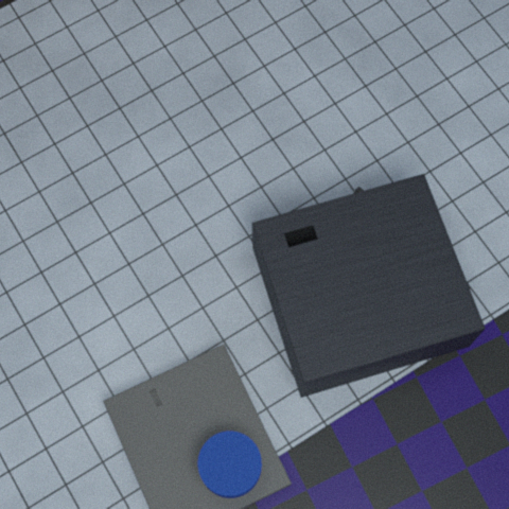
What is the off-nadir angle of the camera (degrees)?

Approx. 19°

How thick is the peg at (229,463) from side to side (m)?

Approx. 0.04 m

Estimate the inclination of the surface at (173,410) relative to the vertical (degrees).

Approx. 90°

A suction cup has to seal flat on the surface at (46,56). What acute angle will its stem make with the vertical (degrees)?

Approx. 0°

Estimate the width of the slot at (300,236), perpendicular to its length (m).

Approx. 0.01 m

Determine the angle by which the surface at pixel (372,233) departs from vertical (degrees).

Approx. 90°

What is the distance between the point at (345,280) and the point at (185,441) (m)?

Approx. 0.14 m

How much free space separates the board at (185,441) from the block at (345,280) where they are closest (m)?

Approx. 0.03 m

